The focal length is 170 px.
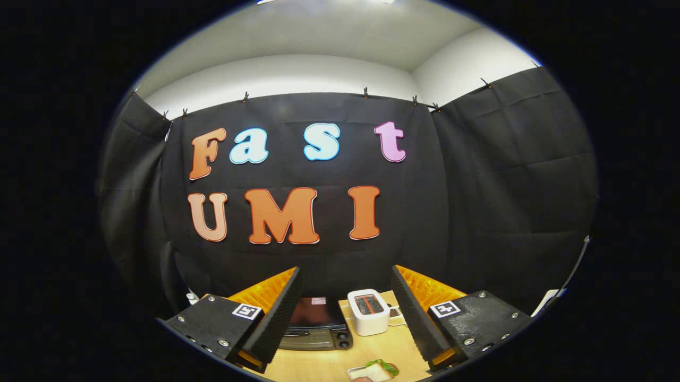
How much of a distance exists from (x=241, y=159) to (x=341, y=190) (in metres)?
0.55

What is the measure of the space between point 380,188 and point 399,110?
640mm

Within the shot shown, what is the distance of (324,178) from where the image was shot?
2.712 ft

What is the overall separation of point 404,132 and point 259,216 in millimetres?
967

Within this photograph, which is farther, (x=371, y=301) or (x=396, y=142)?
(x=396, y=142)

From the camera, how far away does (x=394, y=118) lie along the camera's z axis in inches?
37.54

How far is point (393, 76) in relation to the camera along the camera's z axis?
63.99 inches

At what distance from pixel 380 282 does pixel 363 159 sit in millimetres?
756

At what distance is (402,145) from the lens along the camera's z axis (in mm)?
938

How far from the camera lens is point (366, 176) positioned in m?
0.87

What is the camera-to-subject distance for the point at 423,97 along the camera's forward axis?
160.7 centimetres

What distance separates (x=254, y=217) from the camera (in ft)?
2.44

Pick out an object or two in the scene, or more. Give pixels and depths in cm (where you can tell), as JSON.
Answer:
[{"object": "white pop-up toaster", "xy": [368, 311], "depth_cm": 44.7}, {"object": "food", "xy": [378, 370]}, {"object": "wooden table", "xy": [329, 363]}, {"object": "dark toaster oven", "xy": [317, 324], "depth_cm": 34.5}]

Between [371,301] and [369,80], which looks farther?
[369,80]

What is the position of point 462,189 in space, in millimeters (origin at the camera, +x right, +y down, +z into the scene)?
(692, -60, 860)

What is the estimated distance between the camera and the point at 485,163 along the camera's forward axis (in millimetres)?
718

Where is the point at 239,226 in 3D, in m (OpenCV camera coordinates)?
(-0.518, 0.159, 0.733)

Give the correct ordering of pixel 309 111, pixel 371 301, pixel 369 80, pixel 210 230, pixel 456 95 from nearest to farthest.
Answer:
pixel 371 301, pixel 210 230, pixel 309 111, pixel 456 95, pixel 369 80
